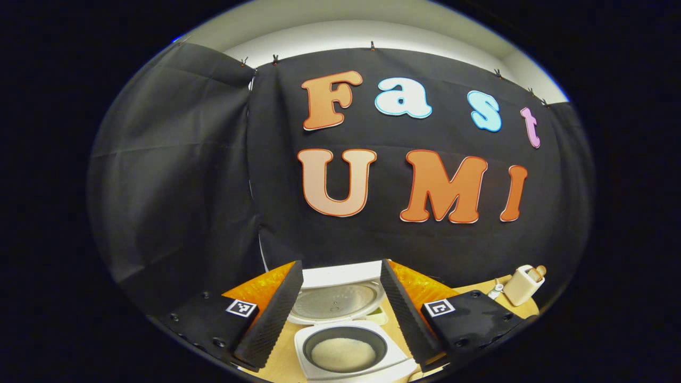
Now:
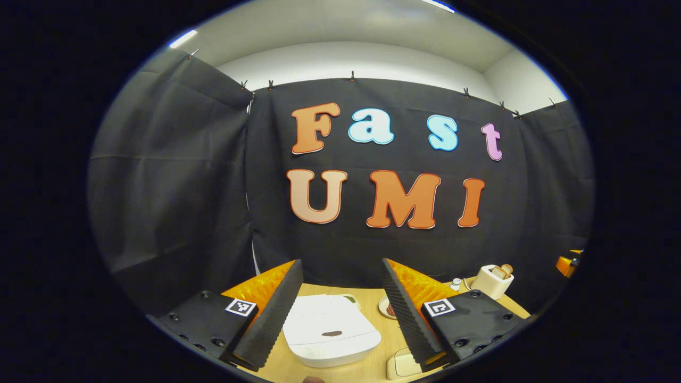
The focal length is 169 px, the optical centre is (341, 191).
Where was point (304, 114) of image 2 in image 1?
[317, 84]
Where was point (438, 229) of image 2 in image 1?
[480, 224]
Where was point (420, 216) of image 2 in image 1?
[463, 208]
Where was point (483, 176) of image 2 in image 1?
[526, 164]
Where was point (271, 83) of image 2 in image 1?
[276, 57]
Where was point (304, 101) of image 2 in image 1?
[316, 72]
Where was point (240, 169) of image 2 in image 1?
[242, 153]
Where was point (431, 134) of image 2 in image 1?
[473, 111]
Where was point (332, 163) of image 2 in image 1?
[356, 140]
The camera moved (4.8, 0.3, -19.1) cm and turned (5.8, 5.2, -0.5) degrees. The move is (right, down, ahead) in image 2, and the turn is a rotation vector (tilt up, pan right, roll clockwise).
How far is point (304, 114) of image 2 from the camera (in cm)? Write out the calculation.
In image 1: (317, 84)
Lens distortion: too large to triangulate
Depth by eye ~ 87.8 cm
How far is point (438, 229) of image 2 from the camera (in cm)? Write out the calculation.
In image 1: (480, 224)
Lens distortion: too large to triangulate
Depth by eye ~ 78.1 cm
